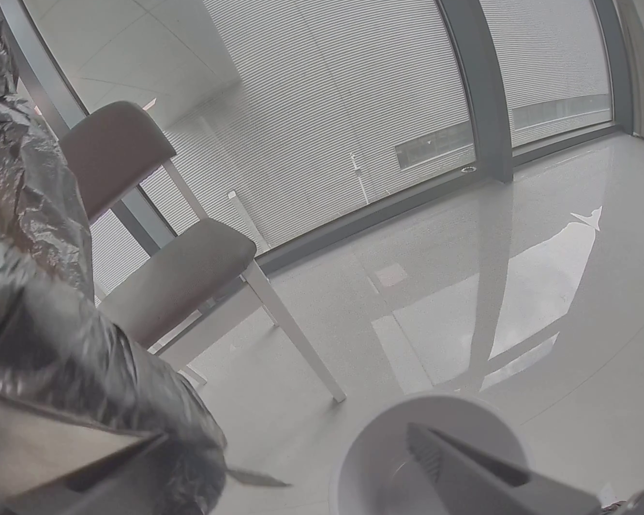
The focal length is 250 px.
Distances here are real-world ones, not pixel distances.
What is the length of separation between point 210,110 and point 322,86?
422mm

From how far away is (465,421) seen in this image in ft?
0.765

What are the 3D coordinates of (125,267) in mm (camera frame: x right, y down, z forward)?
(-924, 13, 975)

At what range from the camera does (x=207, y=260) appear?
311 millimetres

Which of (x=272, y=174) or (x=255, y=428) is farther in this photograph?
(x=272, y=174)

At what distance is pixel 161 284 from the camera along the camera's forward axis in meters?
0.324

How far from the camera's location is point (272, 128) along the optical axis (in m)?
0.914

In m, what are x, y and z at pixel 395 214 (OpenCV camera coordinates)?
(0.314, -0.190, 1.081)

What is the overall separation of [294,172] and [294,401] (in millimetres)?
838

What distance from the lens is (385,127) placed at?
0.992 metres

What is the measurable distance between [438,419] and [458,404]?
0.110 feet

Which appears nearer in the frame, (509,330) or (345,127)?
(509,330)

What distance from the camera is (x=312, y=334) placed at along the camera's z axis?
2.419ft

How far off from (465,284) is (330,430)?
53.7cm

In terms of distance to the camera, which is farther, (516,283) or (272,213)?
(272,213)

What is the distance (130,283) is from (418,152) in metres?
1.156

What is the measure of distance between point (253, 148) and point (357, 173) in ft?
1.424

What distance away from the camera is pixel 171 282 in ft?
1.024

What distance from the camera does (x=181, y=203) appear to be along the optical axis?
95.1cm

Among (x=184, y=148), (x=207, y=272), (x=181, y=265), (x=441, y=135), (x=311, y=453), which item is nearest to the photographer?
(x=207, y=272)

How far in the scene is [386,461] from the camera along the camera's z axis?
32.1 cm

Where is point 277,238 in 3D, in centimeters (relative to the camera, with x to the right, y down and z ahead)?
(-19.6, -8.8, 112.3)

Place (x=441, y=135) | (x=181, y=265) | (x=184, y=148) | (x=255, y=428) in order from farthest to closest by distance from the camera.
(x=441, y=135) > (x=184, y=148) > (x=255, y=428) > (x=181, y=265)
